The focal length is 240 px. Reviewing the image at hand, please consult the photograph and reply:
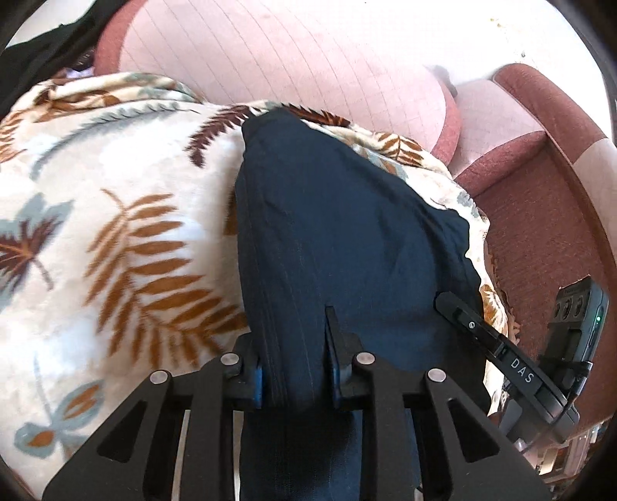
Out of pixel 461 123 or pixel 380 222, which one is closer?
pixel 380 222

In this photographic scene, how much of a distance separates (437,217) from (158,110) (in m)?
0.385

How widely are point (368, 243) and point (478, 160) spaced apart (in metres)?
0.520

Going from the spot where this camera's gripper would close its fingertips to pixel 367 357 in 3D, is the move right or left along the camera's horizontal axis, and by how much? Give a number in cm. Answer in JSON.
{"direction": "right", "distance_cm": 2.4}

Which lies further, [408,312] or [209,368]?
[408,312]

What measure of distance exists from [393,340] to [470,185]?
22.47 inches

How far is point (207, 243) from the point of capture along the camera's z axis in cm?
19.0

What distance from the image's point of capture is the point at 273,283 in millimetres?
104

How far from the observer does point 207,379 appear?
0.211 ft

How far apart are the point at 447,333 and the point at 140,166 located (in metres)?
0.344

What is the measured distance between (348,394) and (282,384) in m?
0.026

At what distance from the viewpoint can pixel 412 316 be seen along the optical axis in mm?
166

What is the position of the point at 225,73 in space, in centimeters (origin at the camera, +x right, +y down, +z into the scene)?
(-12.4, -31.0, 28.9)

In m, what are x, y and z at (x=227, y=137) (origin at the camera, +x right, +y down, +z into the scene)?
(-0.097, -0.164, 0.278)

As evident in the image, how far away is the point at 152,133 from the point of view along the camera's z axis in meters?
0.230

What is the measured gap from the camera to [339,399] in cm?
6.6

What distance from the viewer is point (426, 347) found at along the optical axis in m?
0.163

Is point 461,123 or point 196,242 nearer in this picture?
point 196,242

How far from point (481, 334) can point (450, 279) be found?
0.198ft

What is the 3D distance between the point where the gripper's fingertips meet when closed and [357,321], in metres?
0.045

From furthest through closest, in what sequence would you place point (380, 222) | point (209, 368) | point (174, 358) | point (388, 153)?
point (388, 153)
point (380, 222)
point (174, 358)
point (209, 368)

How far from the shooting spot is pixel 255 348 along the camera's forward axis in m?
0.087

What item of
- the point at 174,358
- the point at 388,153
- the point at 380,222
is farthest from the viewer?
the point at 388,153

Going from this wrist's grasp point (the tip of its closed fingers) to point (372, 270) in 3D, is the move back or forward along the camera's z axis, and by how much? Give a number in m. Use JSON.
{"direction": "forward", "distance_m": 0.036}

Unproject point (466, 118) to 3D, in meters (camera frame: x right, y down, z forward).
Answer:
(0.456, -0.388, 0.445)

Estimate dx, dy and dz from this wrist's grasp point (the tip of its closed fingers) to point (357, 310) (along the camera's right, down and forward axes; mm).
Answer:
(39, -1, 24)

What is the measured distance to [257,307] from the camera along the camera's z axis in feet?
0.320
